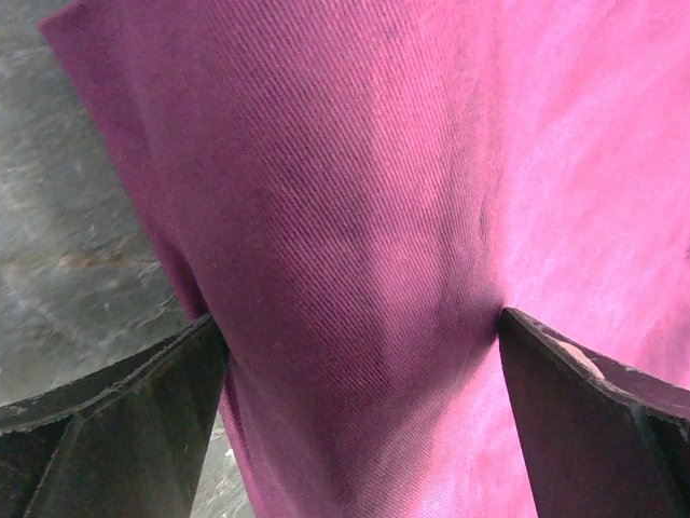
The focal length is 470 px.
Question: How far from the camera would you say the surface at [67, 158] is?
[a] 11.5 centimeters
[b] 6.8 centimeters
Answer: a

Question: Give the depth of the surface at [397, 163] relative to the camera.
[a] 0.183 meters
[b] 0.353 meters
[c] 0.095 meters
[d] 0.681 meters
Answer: c

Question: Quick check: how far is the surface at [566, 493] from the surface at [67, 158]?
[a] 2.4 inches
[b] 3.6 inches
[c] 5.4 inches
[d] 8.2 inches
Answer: c

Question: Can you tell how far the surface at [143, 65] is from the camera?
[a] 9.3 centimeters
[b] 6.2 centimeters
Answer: a

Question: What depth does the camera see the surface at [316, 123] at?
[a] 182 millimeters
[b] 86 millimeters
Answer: b

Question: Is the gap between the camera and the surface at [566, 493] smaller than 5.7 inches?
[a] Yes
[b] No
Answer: a

